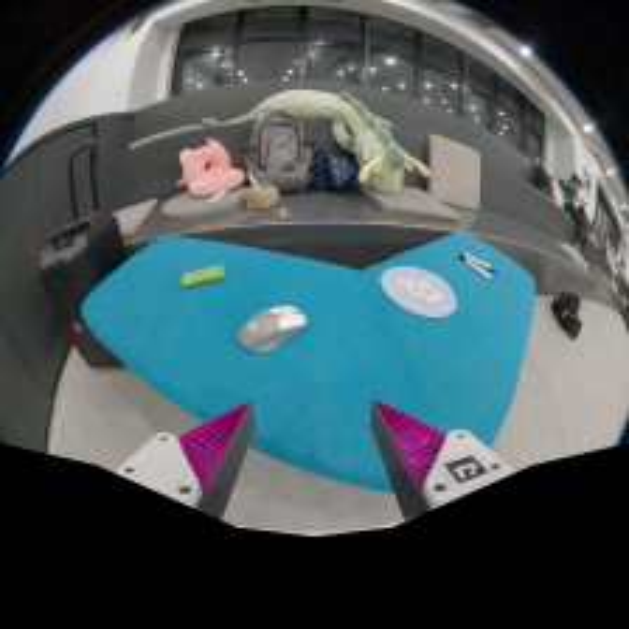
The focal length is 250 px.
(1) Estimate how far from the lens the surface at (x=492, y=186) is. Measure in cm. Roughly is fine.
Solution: 134
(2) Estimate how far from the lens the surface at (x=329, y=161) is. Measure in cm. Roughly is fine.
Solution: 105
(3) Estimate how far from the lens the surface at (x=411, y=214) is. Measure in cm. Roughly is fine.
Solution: 101
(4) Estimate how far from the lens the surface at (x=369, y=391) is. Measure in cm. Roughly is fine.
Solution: 36
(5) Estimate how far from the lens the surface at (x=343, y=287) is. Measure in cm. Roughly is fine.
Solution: 55
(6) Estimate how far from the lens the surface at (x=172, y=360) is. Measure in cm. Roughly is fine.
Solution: 38
